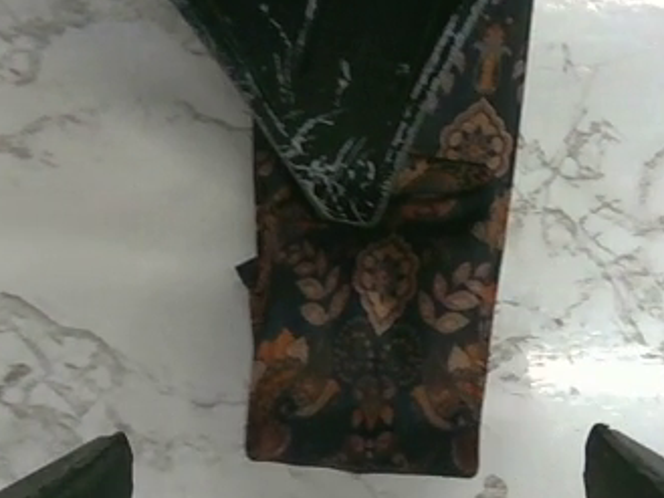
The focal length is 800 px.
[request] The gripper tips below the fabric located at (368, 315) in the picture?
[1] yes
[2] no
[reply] [1]
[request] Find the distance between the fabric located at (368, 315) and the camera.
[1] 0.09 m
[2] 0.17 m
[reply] [2]
